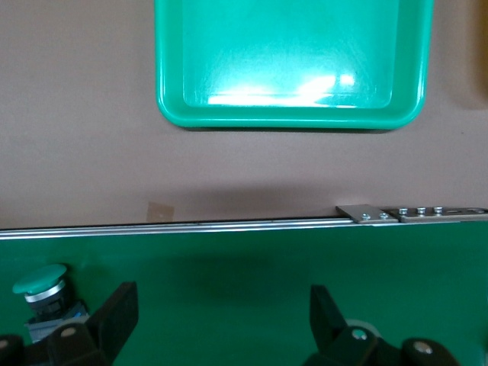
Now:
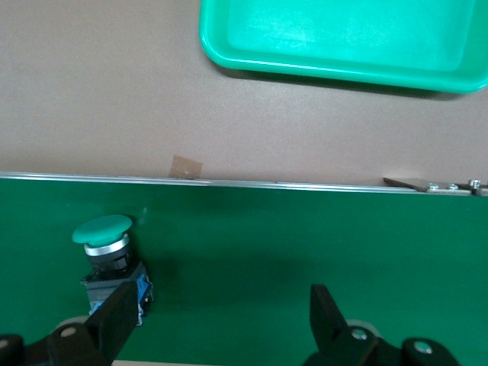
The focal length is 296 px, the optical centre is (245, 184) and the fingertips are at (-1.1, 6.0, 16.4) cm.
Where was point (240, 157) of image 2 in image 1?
[207, 198]
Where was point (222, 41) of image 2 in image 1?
[178, 104]
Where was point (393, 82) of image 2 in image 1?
[327, 126]
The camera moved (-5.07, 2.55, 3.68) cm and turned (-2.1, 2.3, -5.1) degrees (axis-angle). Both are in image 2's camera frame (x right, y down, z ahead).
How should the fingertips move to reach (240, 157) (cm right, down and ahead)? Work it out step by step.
Same point in image 1: (207, 198)
Lens distortion: small
Corrected for the turn = (207, 198) rotated by (2.1, -2.3, 5.1) degrees = (194, 183)
Shift in x = 194 − 240 = -46 px
Pixels from centre = 194 − 245 = -51 px
Depth = (focal length × move right − pixels from centre × move ahead) / shift = (296 × (-5.07) − (-51) × 3.68) / (-46) = (-1500.72 − (-187.68)) / (-46) = -1313.04 / (-46) = 28.5 cm
Right of the camera = (x − centre x) × depth / focal length = (240 − 245) × 28.5 / 296 = -0.5 cm
Down from the camera = (y − centre y) × depth / focal length = (157 − 184) × 28.5 / 296 = -2.6 cm
From the fingertips = (right, down, depth) − fingertips = (-0.5, -2.6, 28.5) − (-1.1, 6.0, 16.4) = (0.6, -8.6, 12.1) cm
Would the fingertips close on that exact spot? no
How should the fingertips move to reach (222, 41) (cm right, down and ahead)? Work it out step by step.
Same point in image 1: (178, 104)
Lens distortion: small
Corrected for the turn = (178, 104) rotated by (2.1, -2.3, 5.1) degrees = (173, 85)
Shift in x = 173 − 222 = -49 px
Pixels from centre = 173 − 245 = -72 px
Depth = (focal length × move right − pixels from centre × move ahead) / shift = (296 × (-5.07) − (-72) × 3.68) / (-49) = (-1500.72 − (-264.96)) / (-49) = -1235.76 / (-49) = 25.2 cm
Right of the camera = (x − centre x) × depth / focal length = (222 − 245) × 25.2 / 296 = -2.0 cm
Down from the camera = (y − centre y) × depth / focal length = (41 − 184) × 25.2 / 296 = -12.2 cm
From the fingertips = (right, down, depth) − fingertips = (-2.0, -12.2, 25.2) − (-1.1, 6.0, 16.4) = (-0.9, -18.2, 8.8) cm
Would the fingertips close on that exact spot? no
